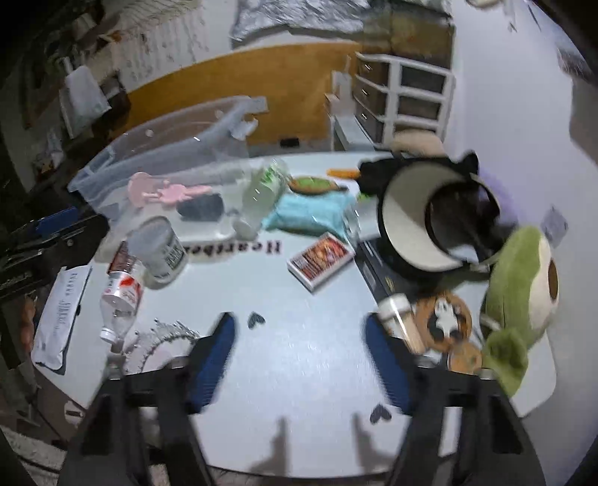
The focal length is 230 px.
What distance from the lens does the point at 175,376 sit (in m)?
0.066

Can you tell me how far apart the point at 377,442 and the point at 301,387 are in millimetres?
119

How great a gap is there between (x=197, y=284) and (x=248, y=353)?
15.1cm

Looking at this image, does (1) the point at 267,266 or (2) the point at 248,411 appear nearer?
(2) the point at 248,411

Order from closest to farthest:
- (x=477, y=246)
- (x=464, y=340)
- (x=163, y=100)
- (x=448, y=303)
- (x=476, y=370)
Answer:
(x=476, y=370) < (x=464, y=340) < (x=448, y=303) < (x=477, y=246) < (x=163, y=100)

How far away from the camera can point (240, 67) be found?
2.615 feet

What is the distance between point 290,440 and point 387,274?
243 millimetres

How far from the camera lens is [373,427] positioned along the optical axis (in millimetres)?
207

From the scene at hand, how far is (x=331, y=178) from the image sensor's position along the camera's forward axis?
50.8 cm

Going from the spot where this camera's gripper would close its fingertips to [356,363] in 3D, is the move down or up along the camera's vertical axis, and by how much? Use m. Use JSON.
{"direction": "down", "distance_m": 0.097}

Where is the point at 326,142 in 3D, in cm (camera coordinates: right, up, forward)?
(12.9, 58.5, 107.5)

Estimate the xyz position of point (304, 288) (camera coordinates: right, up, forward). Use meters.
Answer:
(0.004, -0.046, 0.340)

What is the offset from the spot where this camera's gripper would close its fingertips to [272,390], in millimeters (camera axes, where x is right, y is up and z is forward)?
(-37, -127, 119)

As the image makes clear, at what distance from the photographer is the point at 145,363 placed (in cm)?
26.8

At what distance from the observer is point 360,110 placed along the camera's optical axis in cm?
69.9

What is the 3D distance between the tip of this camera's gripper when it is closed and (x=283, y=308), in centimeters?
19.7

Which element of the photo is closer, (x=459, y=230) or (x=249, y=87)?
(x=459, y=230)

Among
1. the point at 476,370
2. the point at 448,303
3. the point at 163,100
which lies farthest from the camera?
the point at 163,100

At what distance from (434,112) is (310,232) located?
550mm

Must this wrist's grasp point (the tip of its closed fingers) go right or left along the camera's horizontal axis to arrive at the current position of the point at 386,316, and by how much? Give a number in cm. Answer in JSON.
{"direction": "right", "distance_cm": 10.0}

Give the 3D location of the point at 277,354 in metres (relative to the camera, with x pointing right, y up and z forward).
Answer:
(-0.032, -0.126, 0.278)

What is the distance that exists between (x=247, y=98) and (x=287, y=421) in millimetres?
546

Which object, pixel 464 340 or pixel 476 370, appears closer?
pixel 476 370

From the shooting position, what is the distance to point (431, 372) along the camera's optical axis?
6.7cm

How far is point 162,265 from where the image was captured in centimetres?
33.3

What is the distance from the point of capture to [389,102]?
1.612 feet

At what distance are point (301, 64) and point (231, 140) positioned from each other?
873mm
